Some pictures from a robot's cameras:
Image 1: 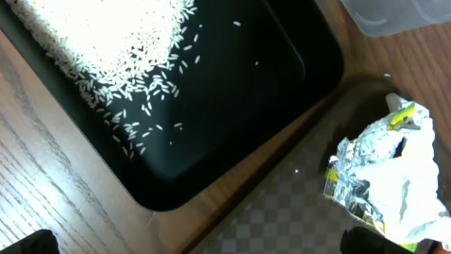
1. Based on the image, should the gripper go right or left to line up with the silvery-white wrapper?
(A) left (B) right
(B) right
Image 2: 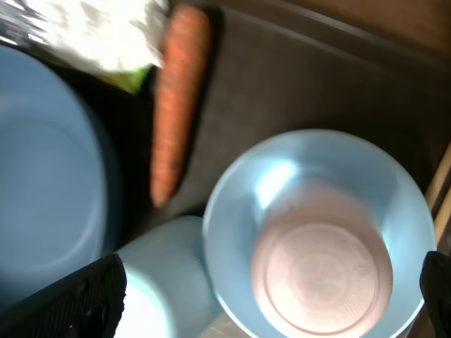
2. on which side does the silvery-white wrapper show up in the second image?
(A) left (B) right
(A) left
